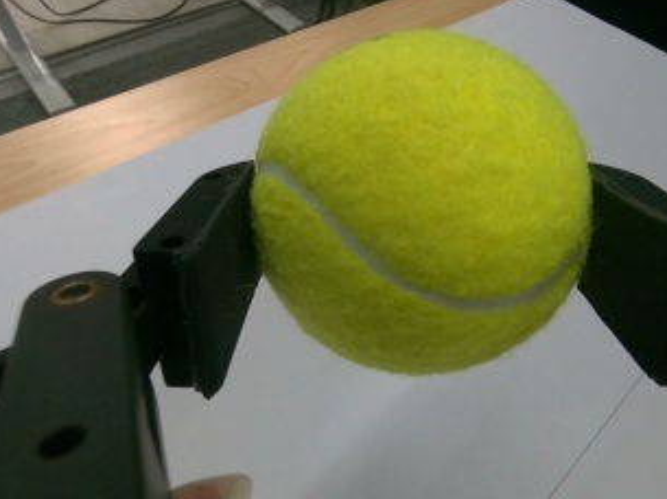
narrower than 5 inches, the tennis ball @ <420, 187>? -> yep
